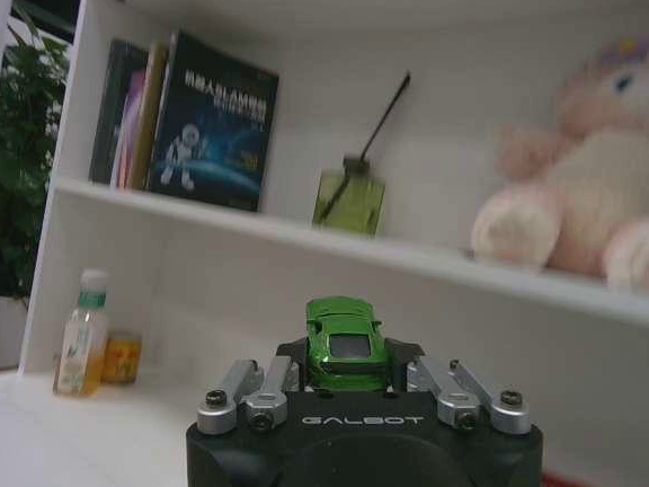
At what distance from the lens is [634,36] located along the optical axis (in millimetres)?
498

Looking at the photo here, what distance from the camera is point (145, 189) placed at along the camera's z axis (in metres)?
0.675

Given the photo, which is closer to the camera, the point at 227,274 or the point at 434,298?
the point at 434,298

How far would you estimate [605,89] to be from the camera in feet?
1.434

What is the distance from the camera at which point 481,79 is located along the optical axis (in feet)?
1.942

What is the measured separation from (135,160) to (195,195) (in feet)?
0.339

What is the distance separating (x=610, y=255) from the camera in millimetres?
346

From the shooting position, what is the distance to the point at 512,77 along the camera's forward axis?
0.570 meters

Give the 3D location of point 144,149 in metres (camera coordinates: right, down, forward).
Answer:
(-0.280, -0.147, 0.688)

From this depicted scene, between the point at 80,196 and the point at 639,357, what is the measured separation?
854 mm

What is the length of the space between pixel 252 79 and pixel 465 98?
14.21 inches

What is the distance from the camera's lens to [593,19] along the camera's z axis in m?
0.523

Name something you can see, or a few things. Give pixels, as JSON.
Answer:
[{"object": "car", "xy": [346, 337]}]

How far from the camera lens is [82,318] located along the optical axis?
69.9cm

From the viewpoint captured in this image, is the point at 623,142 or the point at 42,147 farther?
the point at 42,147

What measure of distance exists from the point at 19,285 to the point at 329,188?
2349 millimetres

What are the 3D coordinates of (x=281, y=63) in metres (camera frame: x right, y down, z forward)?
(-0.077, -0.321, 0.792)

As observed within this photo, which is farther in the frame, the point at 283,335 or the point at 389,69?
the point at 283,335
